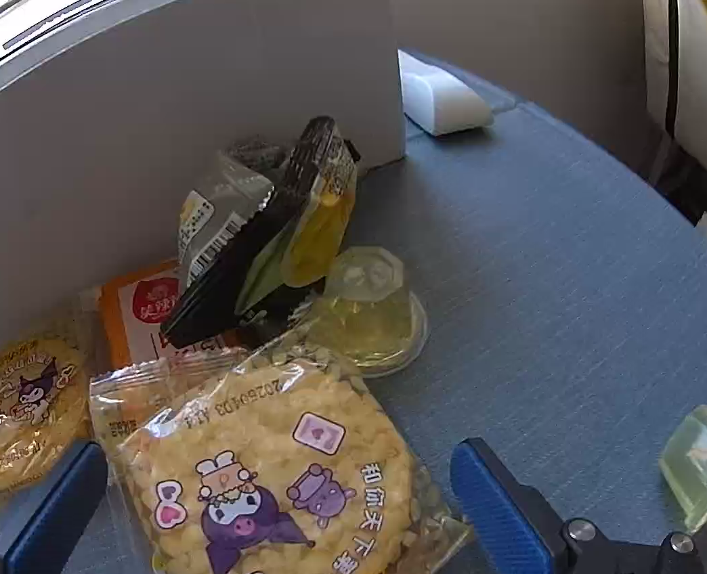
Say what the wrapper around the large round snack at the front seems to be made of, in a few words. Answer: Clear plastic film
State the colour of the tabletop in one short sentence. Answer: The tabletop is greyish blue.
Estimate depth: the cartoon packet located at (x=270, y=496). Use inches. Answer: 3.6 inches
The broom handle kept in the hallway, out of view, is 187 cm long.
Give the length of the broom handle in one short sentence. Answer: The broom handle is 187 cm long.
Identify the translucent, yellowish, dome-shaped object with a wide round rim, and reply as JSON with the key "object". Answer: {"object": "jelly cup"}
